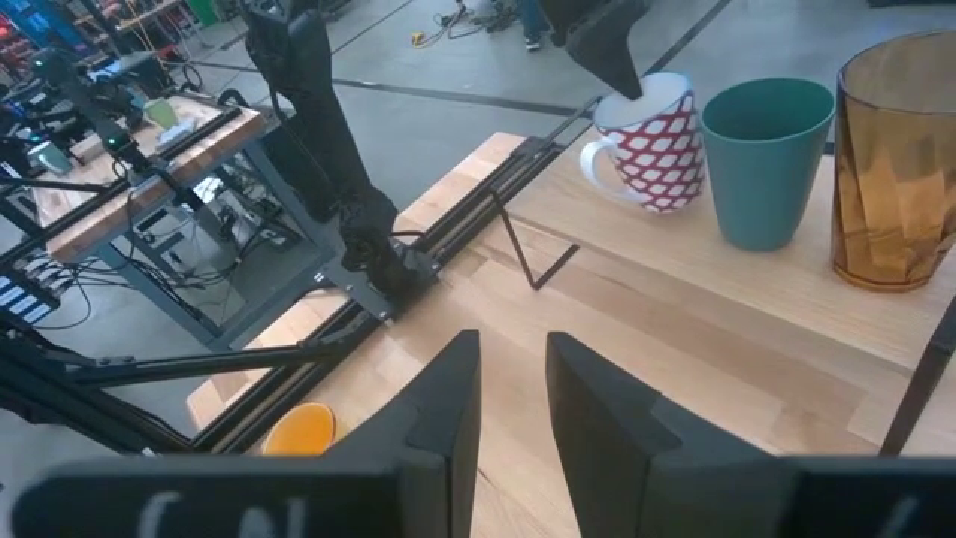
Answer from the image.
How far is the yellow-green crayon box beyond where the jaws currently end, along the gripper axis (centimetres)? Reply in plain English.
I can't spot any yellow-green crayon box.

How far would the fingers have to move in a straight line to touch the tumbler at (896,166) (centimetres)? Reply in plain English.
My estimate: 29.5 centimeters.

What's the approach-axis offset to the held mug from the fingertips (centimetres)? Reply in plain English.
About 31.8 centimeters, forward only.

